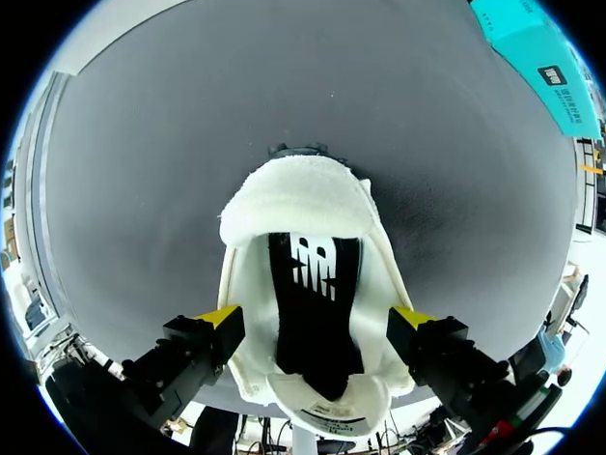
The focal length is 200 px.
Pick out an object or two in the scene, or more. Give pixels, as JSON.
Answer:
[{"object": "black insole", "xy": [311, 306]}]

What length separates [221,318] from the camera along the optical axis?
0.085m

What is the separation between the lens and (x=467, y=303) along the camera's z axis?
0.648 feet

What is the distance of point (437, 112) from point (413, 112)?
0.031 m

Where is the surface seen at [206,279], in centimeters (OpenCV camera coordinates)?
(-9.8, 5.1, 18.1)

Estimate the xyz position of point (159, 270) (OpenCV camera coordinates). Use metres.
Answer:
(-0.159, 0.045, 0.179)

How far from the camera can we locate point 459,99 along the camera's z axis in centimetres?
13.6

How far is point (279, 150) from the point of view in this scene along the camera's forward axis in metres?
0.154

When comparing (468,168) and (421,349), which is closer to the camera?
(421,349)

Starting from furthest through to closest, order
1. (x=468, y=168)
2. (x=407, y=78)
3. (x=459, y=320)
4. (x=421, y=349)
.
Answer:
1. (x=459, y=320)
2. (x=468, y=168)
3. (x=407, y=78)
4. (x=421, y=349)

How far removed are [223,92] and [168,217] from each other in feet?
0.416

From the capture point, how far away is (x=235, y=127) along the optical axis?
14.9cm

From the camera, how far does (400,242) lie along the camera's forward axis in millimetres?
174

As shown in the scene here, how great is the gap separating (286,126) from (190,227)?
0.123 metres

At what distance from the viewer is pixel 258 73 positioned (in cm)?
13.7

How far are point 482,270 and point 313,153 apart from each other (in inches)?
10.15

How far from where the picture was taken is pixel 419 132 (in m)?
0.149

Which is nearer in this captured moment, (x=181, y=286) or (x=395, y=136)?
(x=395, y=136)
